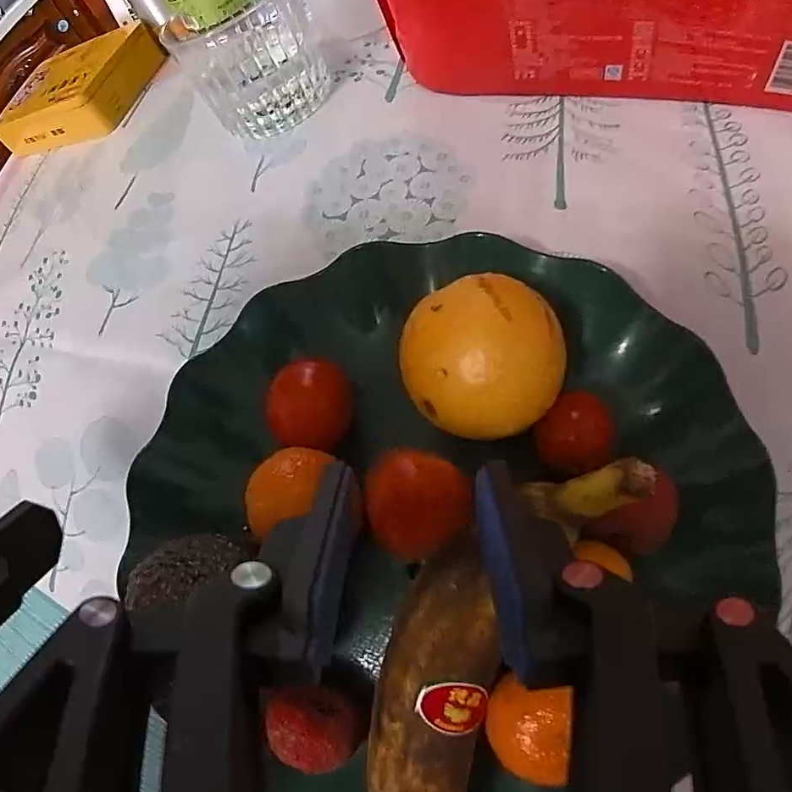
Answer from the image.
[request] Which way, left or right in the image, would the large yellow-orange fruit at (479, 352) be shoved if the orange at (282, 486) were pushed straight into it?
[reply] Right.
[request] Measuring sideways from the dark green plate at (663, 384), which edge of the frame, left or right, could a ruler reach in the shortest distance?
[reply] Right.
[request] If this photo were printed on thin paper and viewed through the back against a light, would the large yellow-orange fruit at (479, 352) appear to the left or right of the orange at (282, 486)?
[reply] Left.
